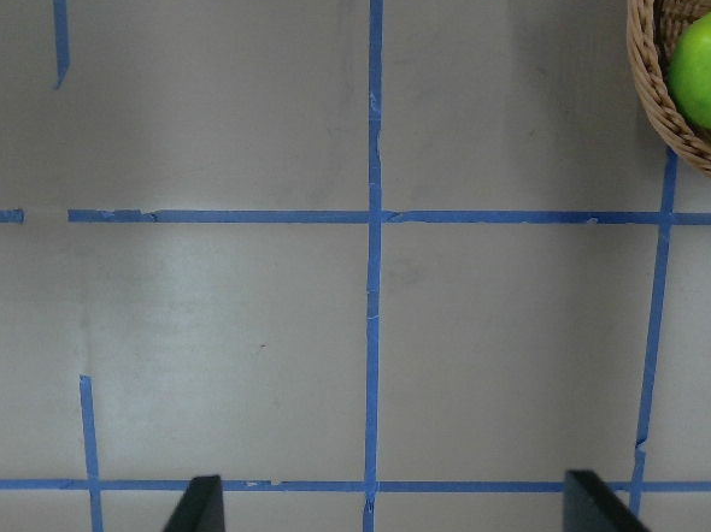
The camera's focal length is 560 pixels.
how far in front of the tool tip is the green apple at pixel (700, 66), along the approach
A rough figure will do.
22 centimeters.
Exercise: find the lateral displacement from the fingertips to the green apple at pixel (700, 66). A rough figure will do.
Maybe 22 centimeters right.
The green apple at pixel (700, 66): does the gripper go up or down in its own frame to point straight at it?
The gripper should go up.
